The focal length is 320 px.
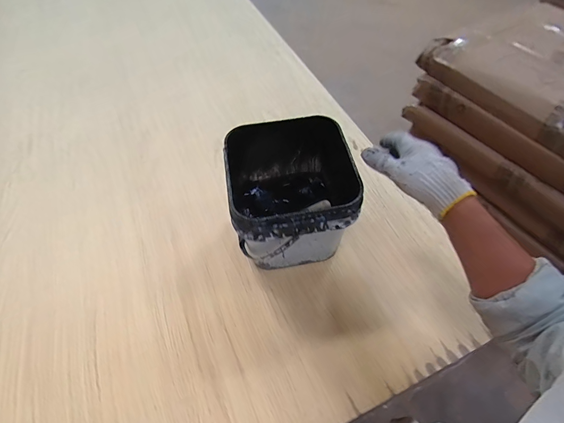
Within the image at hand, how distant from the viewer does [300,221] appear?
0.466 meters

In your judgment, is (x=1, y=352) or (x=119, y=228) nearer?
(x=1, y=352)

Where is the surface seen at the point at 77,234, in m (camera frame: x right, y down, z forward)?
(-0.431, 0.048, 0.670)

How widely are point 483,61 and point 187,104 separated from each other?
34.68 inches

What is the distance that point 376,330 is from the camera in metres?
0.549

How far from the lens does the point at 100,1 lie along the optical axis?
46.80 inches

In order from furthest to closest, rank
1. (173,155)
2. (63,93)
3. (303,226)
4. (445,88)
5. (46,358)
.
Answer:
1. (445,88)
2. (63,93)
3. (173,155)
4. (46,358)
5. (303,226)

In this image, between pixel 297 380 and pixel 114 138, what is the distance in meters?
0.701

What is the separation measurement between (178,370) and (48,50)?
1.090 metres

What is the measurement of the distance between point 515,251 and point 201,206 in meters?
0.558

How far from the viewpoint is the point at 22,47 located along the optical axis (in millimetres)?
1039

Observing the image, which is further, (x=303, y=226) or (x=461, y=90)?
(x=461, y=90)

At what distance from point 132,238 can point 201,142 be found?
0.953 feet

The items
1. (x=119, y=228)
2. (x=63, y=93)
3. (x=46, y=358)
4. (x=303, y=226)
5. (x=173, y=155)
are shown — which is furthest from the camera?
(x=63, y=93)

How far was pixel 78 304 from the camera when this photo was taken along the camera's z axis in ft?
1.913

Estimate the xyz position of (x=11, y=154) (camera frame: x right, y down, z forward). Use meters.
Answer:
(-0.670, -0.141, 0.787)

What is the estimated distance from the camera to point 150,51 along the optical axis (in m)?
1.025

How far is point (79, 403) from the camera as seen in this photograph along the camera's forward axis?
0.495 m

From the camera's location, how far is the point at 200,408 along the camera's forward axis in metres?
0.492

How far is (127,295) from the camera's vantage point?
1.941ft

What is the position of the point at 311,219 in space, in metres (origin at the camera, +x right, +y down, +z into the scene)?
(0.044, 0.011, 0.467)

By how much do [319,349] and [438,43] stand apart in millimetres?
1017

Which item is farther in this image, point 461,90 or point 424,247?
point 461,90
